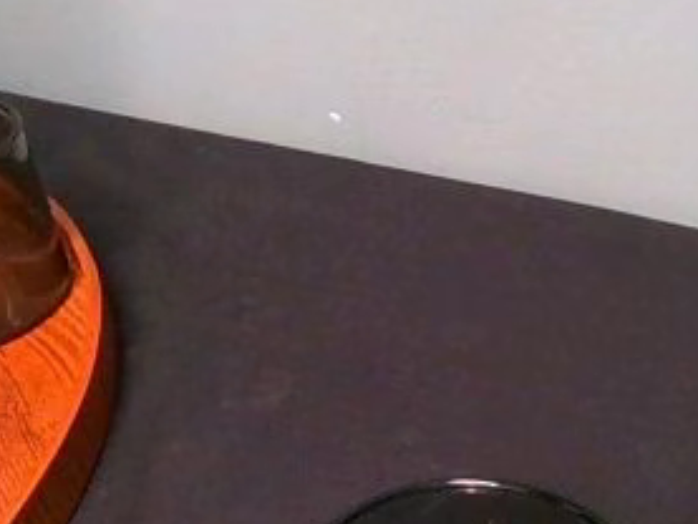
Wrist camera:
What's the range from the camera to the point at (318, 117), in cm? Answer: approx. 42.6 cm
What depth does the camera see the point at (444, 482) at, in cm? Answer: approx. 18.5 cm
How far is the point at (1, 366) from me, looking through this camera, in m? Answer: approx. 0.315 m
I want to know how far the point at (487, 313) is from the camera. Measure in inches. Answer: approx. 12.4 in
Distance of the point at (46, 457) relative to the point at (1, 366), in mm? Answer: approx. 64 mm
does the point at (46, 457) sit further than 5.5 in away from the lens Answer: yes
